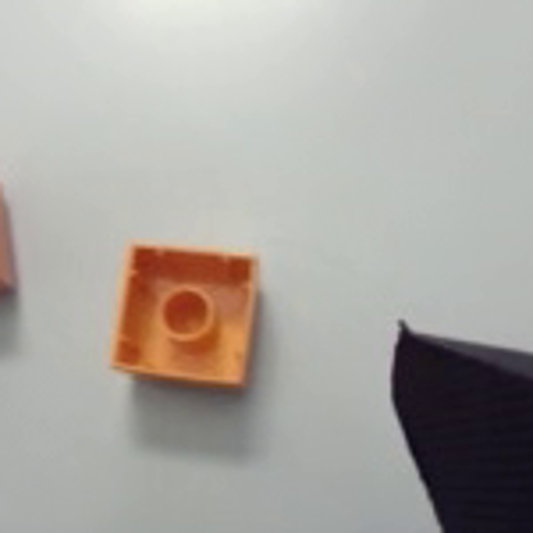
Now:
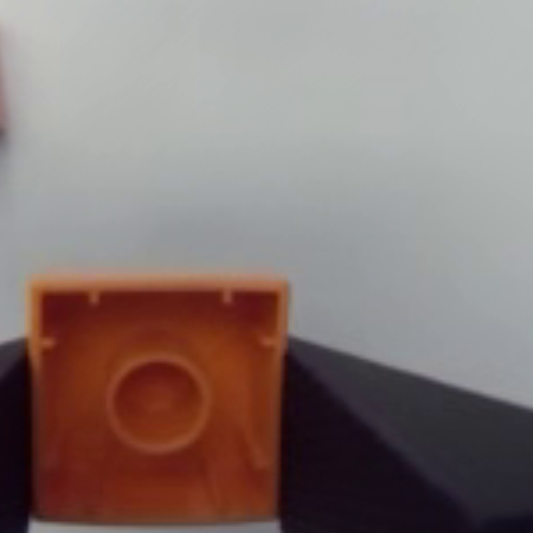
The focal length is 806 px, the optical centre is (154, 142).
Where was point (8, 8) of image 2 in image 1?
[19, 181]
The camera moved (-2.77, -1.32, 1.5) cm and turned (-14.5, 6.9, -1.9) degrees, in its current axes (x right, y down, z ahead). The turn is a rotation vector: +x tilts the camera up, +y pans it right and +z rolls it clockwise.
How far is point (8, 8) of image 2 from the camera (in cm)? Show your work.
Match in image 1: (19, 181)
Lens distortion: small
With the camera's turn undone = (19, 181) rotated by (14.5, -6.9, 1.9) degrees = (-86, -34)
Shift in x = -86 − 8 = -94 px
Pixels from centre = -86 − 154 = -240 px
Depth = (focal length × move right − pixels from centre × move ahead) / shift = (806 × (-2.77) − (-240) × 1.5) / (-94) = (-2232.62 − (-360)) / (-94) = -1872.62 / (-94) = 19.9 cm
